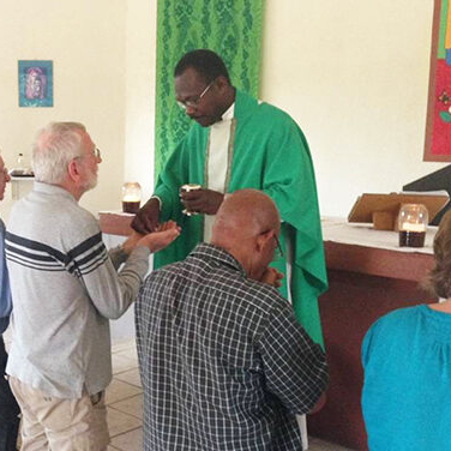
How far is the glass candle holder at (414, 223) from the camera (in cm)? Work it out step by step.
Edge pixels: (412, 203), (412, 248)
True span ≈ 15.2 cm
Apparent span = 248 - 203 = 45 px
Focal length ≈ 730 px
Distance = focal length * true span / apparent span = 730 * 15.2 / 45 = 246.6 cm
